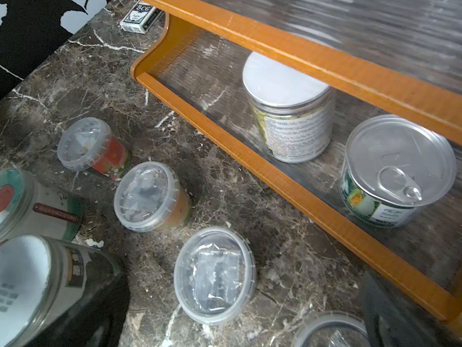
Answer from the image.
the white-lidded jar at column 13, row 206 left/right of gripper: left
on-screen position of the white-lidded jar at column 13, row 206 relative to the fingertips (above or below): above
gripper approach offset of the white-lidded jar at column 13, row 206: 14.2 centimeters
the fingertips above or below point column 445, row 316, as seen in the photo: above
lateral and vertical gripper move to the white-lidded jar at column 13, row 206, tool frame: 24.8 centimeters left and 8.2 centimeters down
